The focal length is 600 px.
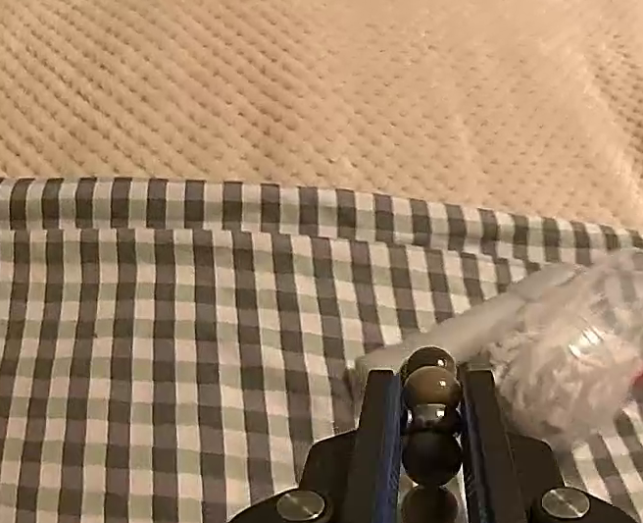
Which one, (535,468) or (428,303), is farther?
(428,303)

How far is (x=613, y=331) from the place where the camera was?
0.220 metres

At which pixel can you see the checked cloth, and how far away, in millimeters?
[134,349], 245 millimeters

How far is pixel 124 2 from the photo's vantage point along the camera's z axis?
0.338 meters

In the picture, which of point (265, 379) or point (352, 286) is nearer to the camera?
point (265, 379)

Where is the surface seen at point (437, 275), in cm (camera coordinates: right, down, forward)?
(5.5, 0.7, 28.4)

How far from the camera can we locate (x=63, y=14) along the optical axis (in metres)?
0.331

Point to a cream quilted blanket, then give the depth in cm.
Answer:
(272, 55), 33.0 cm

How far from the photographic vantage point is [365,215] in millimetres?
291

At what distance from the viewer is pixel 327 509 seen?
0.078 m

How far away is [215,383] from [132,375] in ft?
0.114

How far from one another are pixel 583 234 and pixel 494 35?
16.1cm

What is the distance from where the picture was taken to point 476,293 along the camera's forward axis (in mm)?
283

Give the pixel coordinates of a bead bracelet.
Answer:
[428,446]

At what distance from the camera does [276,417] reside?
23.3 cm

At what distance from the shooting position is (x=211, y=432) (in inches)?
8.81

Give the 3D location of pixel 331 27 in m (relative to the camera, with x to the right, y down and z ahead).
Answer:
(0.003, -0.141, 0.348)

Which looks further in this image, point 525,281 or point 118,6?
point 118,6

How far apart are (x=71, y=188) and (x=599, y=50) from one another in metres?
0.384

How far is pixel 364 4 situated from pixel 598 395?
0.917 ft
